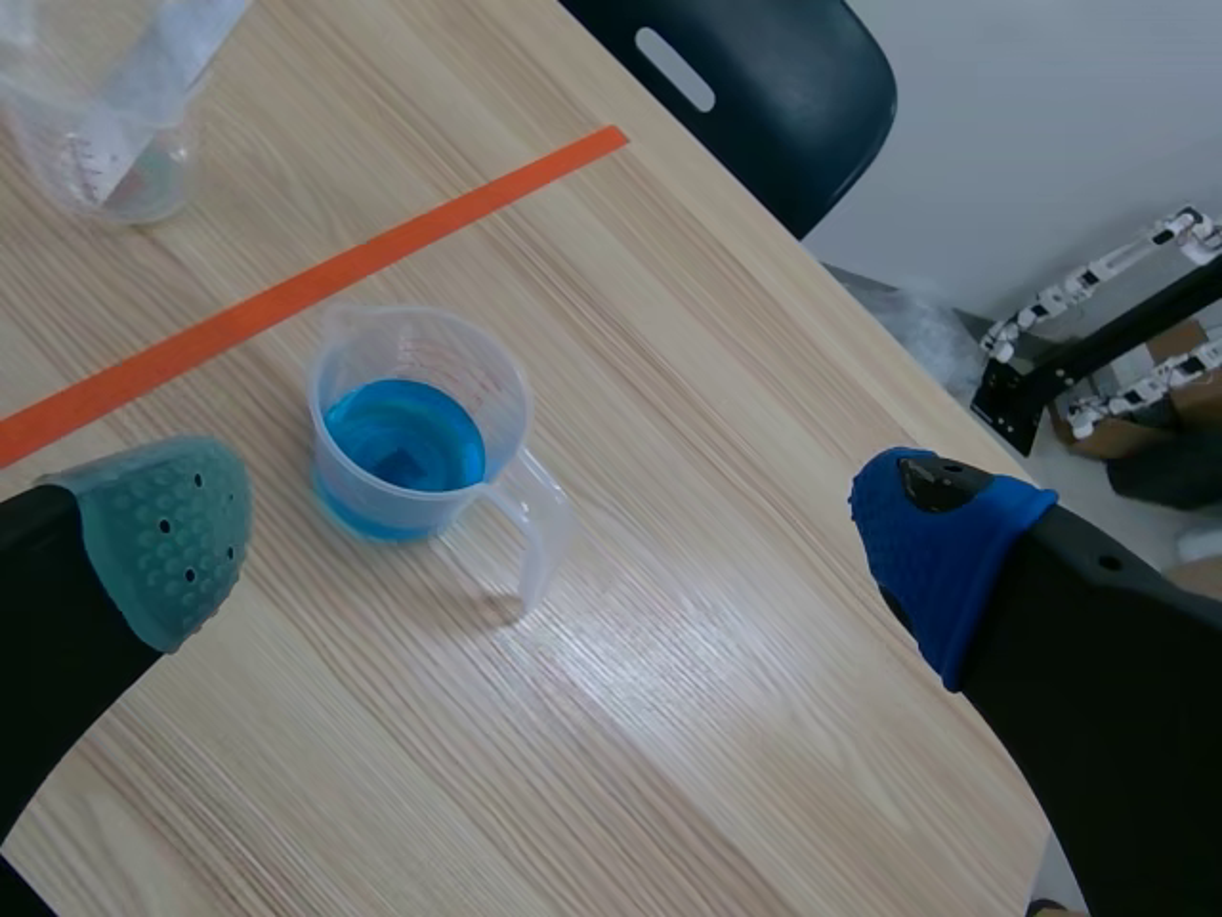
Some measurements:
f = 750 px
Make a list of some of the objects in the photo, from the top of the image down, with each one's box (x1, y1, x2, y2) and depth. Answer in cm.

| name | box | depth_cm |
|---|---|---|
| dark blue chair | [561, 0, 897, 237] | 68.7 |
| clear plastic beaker | [0, 0, 206, 224] | 36.1 |
| white paper strip | [76, 0, 250, 204] | 35.5 |
| clear plastic measuring cup | [0, 80, 200, 224] | 33.5 |
| orange tape strip | [0, 126, 628, 468] | 33.5 |
| clear plastic bag | [846, 285, 985, 403] | 180.5 |
| clear plastic measuring cup | [309, 304, 575, 611] | 35.2 |

